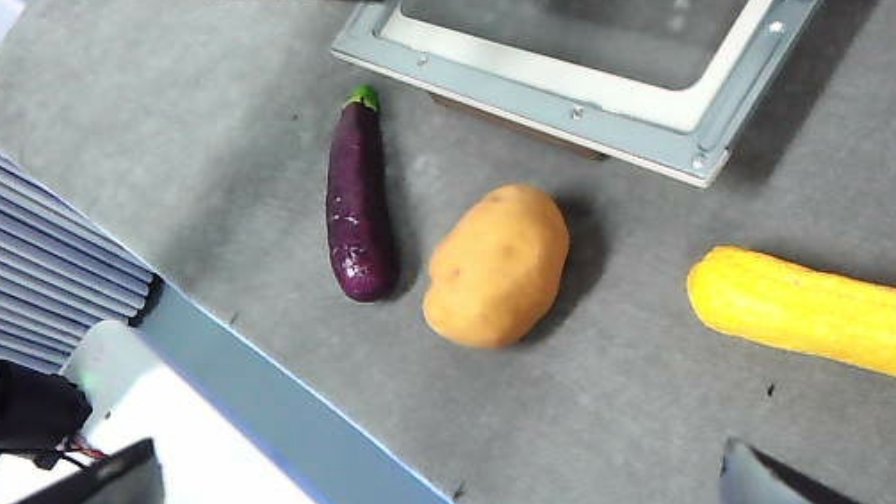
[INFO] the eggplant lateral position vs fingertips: left by 0.048 m
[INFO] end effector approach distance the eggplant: 0.335 m
